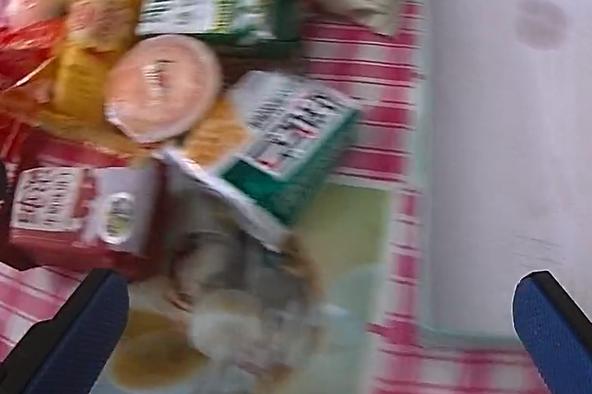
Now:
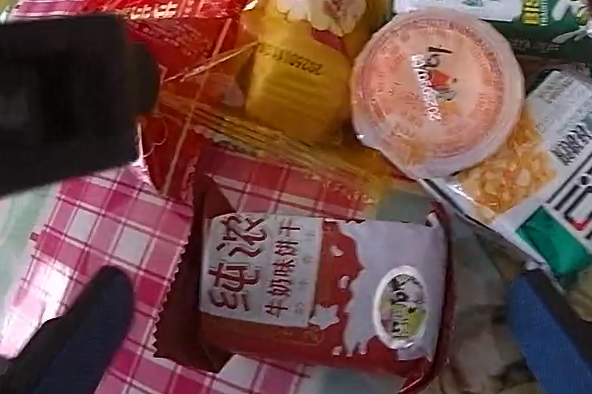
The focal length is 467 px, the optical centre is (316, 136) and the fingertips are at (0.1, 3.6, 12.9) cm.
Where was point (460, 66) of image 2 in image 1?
[173, 68]
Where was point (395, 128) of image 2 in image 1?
[128, 112]
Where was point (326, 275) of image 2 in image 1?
[79, 200]
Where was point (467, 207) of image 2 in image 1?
[182, 163]
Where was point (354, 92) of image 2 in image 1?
[107, 90]
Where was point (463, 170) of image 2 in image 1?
[175, 137]
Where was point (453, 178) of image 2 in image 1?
[174, 144]
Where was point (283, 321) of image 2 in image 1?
[52, 228]
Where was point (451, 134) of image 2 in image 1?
[165, 114]
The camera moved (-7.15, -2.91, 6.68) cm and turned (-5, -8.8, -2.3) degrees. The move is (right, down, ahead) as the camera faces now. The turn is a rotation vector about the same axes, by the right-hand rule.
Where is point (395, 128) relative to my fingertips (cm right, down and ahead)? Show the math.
Same point in image 1: (128, 112)
Lens distortion: too large to triangulate
Depth ≈ 12.4 cm
Right of the camera = (x - centre x) · depth / focal length = (395 - 316) · 12.4 / 467 = 2.1 cm
Down from the camera = (y - centre y) · depth / focal length = (128 - 136) · 12.4 / 467 = -0.2 cm
Offset = (right, down, depth) - fingertips = (2.1, -0.2, 12.4) - (0.1, 3.6, 12.9) = (2.0, -3.8, -0.5) cm
Is that point where the fingertips would close? no
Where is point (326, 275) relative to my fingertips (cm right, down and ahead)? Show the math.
Same point in image 1: (79, 200)
Lens distortion: too large to triangulate
Depth ≈ 11.7 cm
Right of the camera = (x - centre x) · depth / focal length = (326 - 316) · 11.7 / 467 = 0.3 cm
Down from the camera = (y - centre y) · depth / focal length = (275 - 136) · 11.7 / 467 = 3.5 cm
Offset = (right, down, depth) - fingertips = (0.3, 3.5, 11.7) - (0.1, 3.6, 12.9) = (0.2, -0.1, -1.2) cm
Is that point where the fingertips would close? yes
